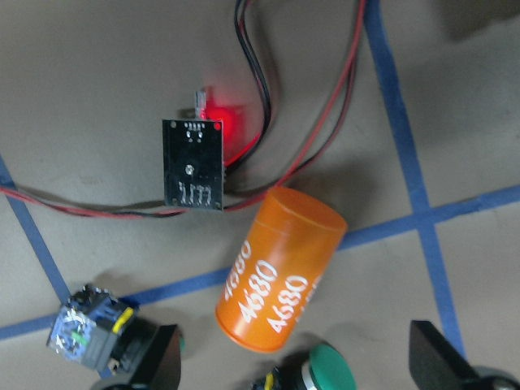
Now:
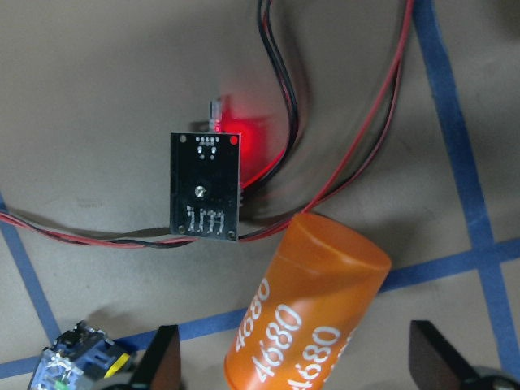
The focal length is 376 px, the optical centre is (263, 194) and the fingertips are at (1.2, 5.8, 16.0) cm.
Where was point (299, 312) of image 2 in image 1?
[275, 266]
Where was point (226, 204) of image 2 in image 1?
[212, 180]
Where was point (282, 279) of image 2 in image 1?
[260, 241]
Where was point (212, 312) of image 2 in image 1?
[202, 271]
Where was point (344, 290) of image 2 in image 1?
[309, 248]
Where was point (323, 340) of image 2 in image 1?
[294, 287]
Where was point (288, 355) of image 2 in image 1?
[267, 300]
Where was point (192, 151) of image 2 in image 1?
[182, 135]
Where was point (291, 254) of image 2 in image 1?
[267, 220]
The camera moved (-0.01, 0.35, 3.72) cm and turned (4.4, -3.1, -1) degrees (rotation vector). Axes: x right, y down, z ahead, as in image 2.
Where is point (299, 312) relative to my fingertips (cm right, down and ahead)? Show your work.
In image 1: (275, 266)
Lens distortion: small
Corrected for the turn = (275, 266) rotated by (-4.4, 3.1, 1) degrees = (294, 297)
Disparity in y = 297 - 312 = -15 px
Pixels from centre = 297 - 194 = 103 px
Depth = (focal length * move down - pixels from centre * move ahead) / disparity = (376 * 0.35 - 103 * 3.72) / (-15) = (131.6 - 383.16) / (-15) = -251.56 / (-15) = 16.8 cm
Right of the camera = (x - centre x) * depth / focal length = (299 - 263) * 16.8 / 376 = 1.6 cm
Down from the camera = (y - centre y) * depth / focal length = (312 - 194) * 16.8 / 376 = 5.3 cm
From the fingertips = (right, down, depth) - fingertips = (1.6, 5.3, 16.8) - (1.2, 5.8, 16.0) = (0.4, -0.5, 0.8) cm
Between the fingers? maybe
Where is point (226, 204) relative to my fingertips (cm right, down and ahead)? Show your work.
In image 1: (212, 180)
Lens distortion: small
Corrected for the turn = (212, 180) rotated by (-4.4, 3.1, 1) degrees = (233, 208)
Disparity in x = 233 - 226 = 7 px, too small to triangulate
Estimated depth: about 17.9 cm
Right of the camera = (x - centre x) * depth / focal length = (226 - 263) * 17.9 / 376 = -1.8 cm
Down from the camera = (y - centre y) * depth / focal length = (204 - 194) * 17.9 / 376 = 0.5 cm
From the fingertips = (right, down, depth) - fingertips = (-1.8, 0.5, 17.9) - (1.2, 5.8, 16.0) = (-3.0, -5.3, 1.9) cm
Between the fingers? no
